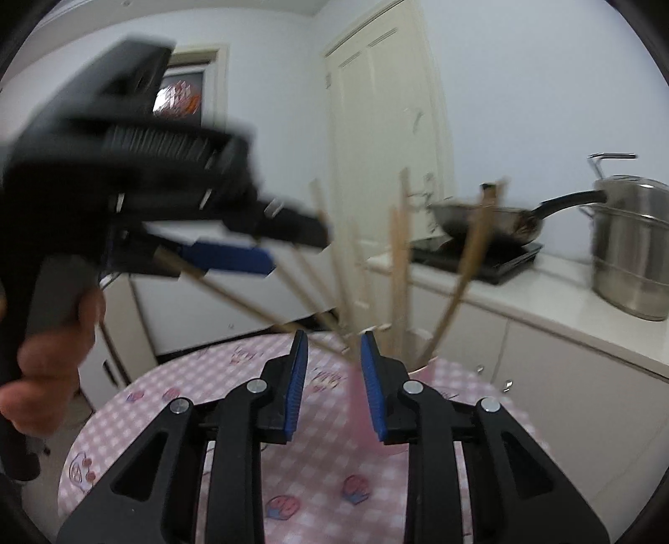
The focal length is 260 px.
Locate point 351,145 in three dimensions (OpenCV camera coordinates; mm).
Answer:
(107, -759, 1409)

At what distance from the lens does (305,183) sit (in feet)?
5.344

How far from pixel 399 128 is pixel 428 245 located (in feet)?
2.517

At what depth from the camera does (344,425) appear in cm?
24.8

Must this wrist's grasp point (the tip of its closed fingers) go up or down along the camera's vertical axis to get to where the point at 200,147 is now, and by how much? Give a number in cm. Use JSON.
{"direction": "up", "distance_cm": 7.3}

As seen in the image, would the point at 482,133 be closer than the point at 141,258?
No

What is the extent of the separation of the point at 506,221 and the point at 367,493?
0.523 metres

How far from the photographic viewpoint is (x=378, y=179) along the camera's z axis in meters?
1.276

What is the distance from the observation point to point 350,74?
1.215 metres

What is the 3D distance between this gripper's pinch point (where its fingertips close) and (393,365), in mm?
40

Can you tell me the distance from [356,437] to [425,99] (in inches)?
45.91

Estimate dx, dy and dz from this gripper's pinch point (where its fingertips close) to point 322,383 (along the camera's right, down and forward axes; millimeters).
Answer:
(-16, 109, 195)

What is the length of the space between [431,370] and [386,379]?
123mm

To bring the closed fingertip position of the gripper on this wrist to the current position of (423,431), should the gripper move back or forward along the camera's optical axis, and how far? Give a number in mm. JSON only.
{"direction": "back", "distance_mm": 70}

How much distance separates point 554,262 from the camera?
528mm

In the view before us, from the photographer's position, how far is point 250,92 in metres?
1.305

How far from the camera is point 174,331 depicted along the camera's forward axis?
4.589ft

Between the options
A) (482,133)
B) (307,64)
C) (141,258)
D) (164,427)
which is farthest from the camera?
(307,64)

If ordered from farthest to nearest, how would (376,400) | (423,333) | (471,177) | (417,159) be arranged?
(417,159) → (471,177) → (423,333) → (376,400)

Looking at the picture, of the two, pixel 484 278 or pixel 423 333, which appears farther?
pixel 484 278

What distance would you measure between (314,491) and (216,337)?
1.589m

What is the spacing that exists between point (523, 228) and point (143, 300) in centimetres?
178.7

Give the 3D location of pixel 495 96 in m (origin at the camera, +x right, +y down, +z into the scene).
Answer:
(0.565, -0.616, 0.607)

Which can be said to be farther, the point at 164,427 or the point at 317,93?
the point at 317,93

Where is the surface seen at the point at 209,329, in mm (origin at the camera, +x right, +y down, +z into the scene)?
(-799, 361, 1513)

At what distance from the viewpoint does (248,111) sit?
1342mm

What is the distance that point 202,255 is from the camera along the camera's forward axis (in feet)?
0.456
